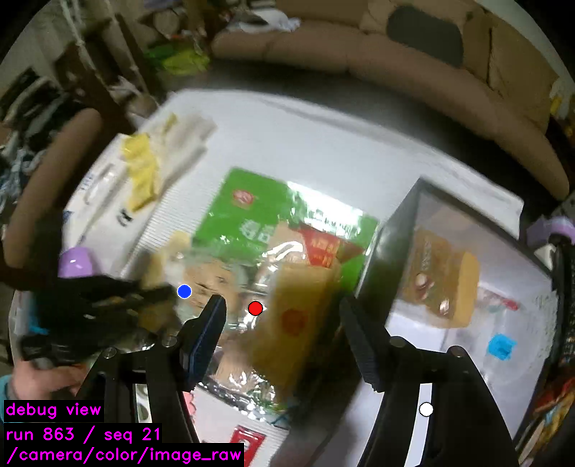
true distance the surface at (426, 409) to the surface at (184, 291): 33.1 cm
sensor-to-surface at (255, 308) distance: 23.2 cm
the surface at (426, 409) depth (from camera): 17.8 cm
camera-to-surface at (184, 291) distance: 23.3 cm
